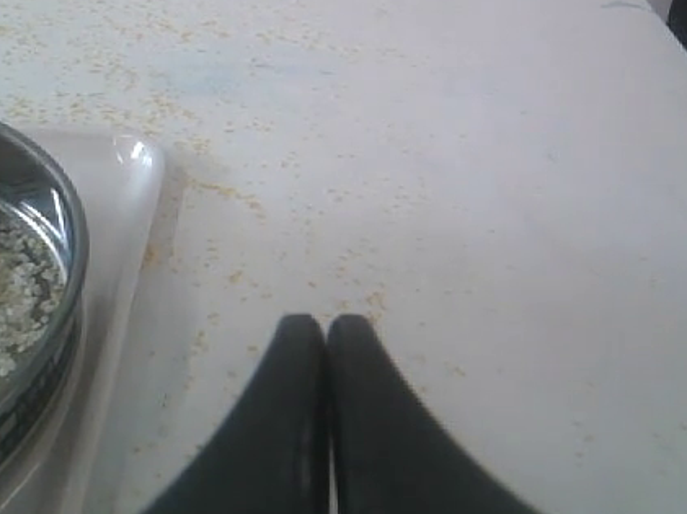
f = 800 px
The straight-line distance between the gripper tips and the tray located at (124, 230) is 25cm.
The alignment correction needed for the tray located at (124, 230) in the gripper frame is 8cm to the left and 8cm down.
